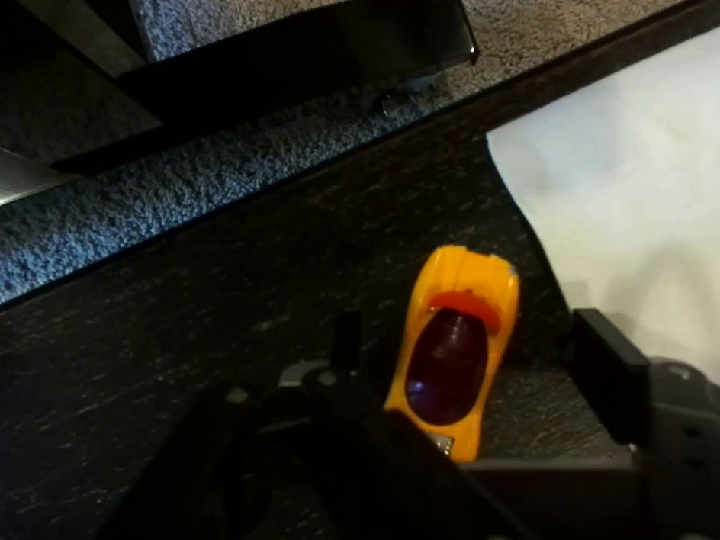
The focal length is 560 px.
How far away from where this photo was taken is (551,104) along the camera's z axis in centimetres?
17.7

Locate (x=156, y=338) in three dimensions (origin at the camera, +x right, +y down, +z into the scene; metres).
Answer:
(-0.064, 0.021, 0.176)

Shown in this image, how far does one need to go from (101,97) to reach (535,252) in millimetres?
310

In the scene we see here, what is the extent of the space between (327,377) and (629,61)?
0.461 feet

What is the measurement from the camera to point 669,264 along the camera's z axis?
17.4 centimetres

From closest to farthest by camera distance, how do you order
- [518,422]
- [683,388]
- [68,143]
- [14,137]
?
[683,388], [518,422], [14,137], [68,143]

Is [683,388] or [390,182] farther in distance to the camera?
[390,182]

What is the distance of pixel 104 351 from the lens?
0.176 m

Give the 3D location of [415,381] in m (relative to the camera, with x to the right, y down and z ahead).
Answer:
(0.015, 0.031, 0.155)

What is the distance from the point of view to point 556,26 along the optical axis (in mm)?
575

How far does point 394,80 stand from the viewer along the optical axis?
1.568 ft

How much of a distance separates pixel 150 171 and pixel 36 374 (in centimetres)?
44.6

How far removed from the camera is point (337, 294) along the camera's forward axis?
6.91 inches

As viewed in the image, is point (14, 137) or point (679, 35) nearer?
point (679, 35)

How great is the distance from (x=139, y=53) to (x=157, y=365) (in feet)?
1.114

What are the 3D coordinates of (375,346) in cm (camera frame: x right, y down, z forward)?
(0.5, 2.4, 17.5)

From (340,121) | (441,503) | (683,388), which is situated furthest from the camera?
(340,121)

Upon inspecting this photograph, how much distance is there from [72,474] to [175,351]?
50 mm

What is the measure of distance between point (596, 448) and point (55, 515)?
17.0 centimetres

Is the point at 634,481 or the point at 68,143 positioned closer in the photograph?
the point at 634,481

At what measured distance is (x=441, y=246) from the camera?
6.94 inches

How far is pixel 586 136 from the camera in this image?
176 millimetres

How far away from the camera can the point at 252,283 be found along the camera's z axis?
176 mm
